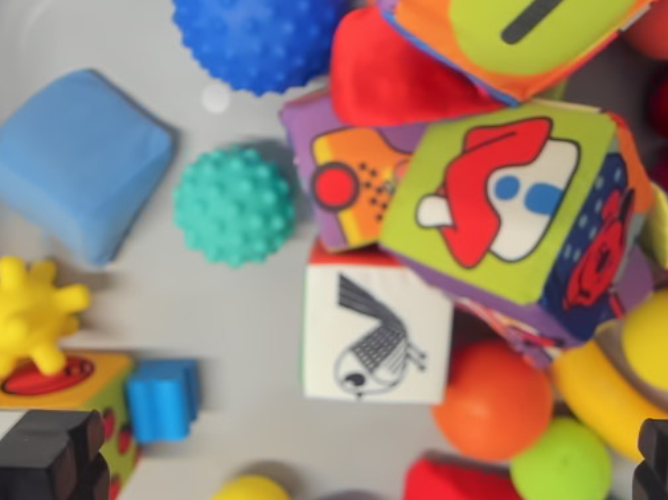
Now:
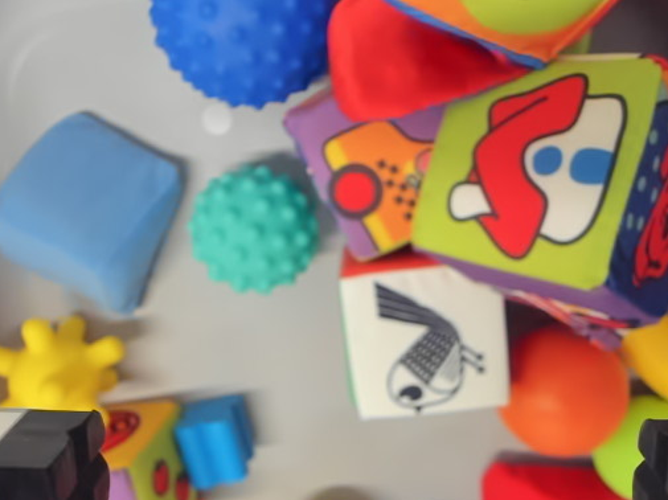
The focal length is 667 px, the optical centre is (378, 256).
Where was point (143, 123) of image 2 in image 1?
[145, 90]
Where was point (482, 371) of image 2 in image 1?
[422, 369]
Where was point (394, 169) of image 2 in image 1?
[373, 173]
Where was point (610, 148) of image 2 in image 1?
[561, 186]
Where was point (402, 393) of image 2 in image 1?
[347, 378]
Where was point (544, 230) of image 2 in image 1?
[494, 247]
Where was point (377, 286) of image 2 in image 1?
[341, 276]
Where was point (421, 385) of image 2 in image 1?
[365, 374]
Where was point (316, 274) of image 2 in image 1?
[286, 257]
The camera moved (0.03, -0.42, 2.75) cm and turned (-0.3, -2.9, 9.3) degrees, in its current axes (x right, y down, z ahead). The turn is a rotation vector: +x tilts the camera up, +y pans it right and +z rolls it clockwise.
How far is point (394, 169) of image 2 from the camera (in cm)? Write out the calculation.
Match in image 1: (373, 173)
Lens distortion: small
Corrected for the turn = (373, 173) rotated by (0.3, 2.9, -9.3) degrees = (393, 169)
Shift in x = 393 - 394 = -1 px, too small to triangulate
Depth by eye ~ 30.0 cm
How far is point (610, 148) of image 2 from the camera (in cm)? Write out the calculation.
Match in image 1: (561, 186)
Lens distortion: small
Corrected for the turn = (561, 186) rotated by (0.3, 2.9, -9.3) degrees = (584, 150)
Shift in x = 584 - 610 = -26 px
Pixels from centre = 584 - 378 = 206 px
Depth = (focal length * move right - pixels from centre * move ahead) / shift = (667 * 0.03 - 206 * 2.75) / (-26) = (20.01 - 566.5) / (-26) = -546.49 / (-26) = 21.0 cm
